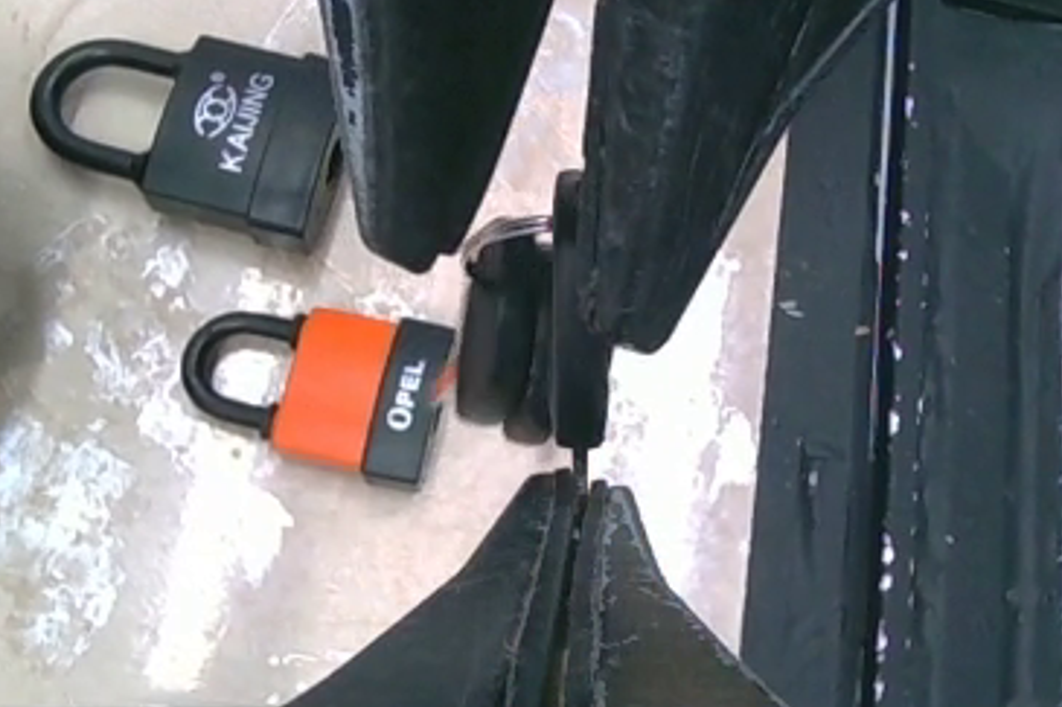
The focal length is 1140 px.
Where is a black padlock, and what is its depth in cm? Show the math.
Pixel: (245, 149)
Edge pixels: (171, 213), (202, 38)
Apparent size = √((202 − 171)² + (213 − 38)²) = 178 px
Physical size ≈ 5.2 cm
Distance from the camera = focal length × physical size ÷ apparent size = 1140 × 5.2 ÷ 178 = 33.3 cm
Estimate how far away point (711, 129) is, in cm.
9.4
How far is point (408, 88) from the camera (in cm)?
10.4
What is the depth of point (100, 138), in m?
0.33
